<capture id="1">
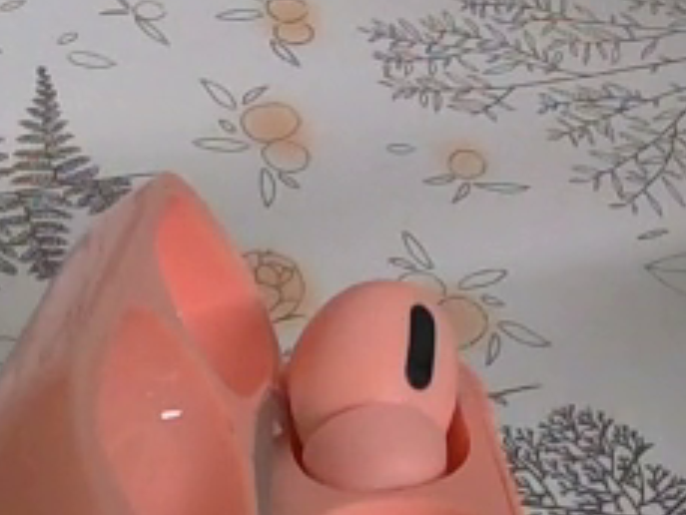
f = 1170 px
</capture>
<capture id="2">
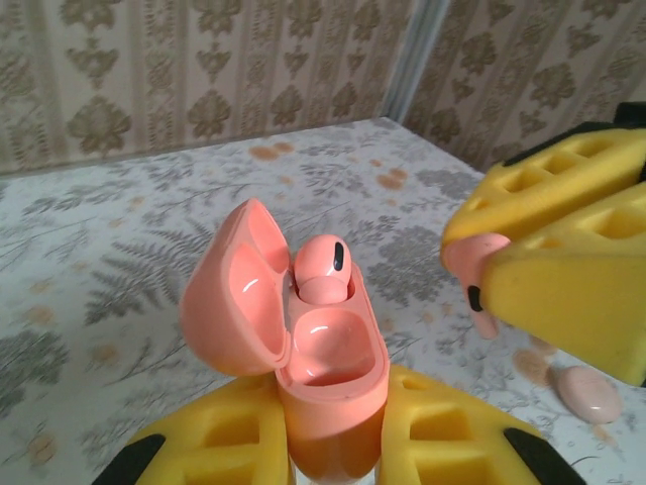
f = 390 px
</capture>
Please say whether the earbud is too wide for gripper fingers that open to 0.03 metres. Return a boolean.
false
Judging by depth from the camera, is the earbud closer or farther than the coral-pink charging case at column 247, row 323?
farther
